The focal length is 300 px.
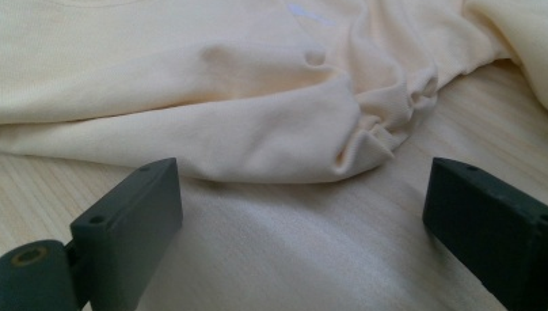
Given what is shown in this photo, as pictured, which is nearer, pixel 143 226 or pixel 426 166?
pixel 143 226

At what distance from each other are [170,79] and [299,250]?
0.247ft

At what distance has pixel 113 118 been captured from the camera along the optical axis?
105mm

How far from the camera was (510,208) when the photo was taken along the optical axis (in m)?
0.060

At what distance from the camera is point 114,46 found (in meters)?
0.138

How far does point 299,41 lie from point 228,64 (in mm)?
41

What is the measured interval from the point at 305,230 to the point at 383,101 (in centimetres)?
5.1

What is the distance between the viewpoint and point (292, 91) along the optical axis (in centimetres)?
9.6

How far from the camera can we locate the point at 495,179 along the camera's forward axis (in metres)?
0.071

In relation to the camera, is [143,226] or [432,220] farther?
[432,220]

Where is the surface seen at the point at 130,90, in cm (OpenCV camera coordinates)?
(-5.1, -2.3, 10.6)

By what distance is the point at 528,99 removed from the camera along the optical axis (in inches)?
4.80

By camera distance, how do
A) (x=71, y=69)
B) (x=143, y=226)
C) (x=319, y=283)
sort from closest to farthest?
(x=143, y=226), (x=319, y=283), (x=71, y=69)

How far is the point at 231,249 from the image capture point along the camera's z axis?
0.095 meters

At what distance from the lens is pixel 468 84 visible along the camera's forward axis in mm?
126

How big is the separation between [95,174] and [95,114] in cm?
2.2

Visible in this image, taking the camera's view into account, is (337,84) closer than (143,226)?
No

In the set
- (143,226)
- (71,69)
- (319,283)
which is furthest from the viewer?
(71,69)

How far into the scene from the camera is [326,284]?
0.089 m

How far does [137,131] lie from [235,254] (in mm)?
53

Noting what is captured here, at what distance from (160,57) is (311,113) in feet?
0.205

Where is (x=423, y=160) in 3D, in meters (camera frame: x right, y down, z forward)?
(0.056, 0.002, 0.109)

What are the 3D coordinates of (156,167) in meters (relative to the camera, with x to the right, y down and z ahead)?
(-0.032, 0.003, 0.080)
